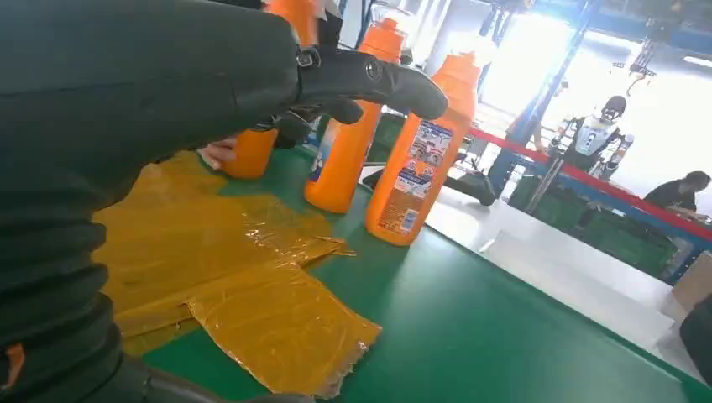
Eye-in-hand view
<question>Please tell me the depth of the surface at x=395, y=33 as seen from the camera.
Options: 0.049 m | 0.103 m | 0.218 m | 0.460 m</question>
<answer>0.460 m</answer>
<question>Estimate, in the real 3D scene, the distance from the surface at x=395, y=33 to the surface at x=240, y=144.
Options: 0.403 m | 0.621 m | 0.261 m</question>
<answer>0.261 m</answer>
<question>Distance of the surface at x=240, y=144 from the lens?
Options: 0.516 m | 1.835 m | 0.273 m | 0.973 m</question>
<answer>0.516 m</answer>
<question>Determine whether the surface at x=475, y=46 is located at a distance greater than 0.7 m from the camera.
Options: No | Yes</question>
<answer>No</answer>
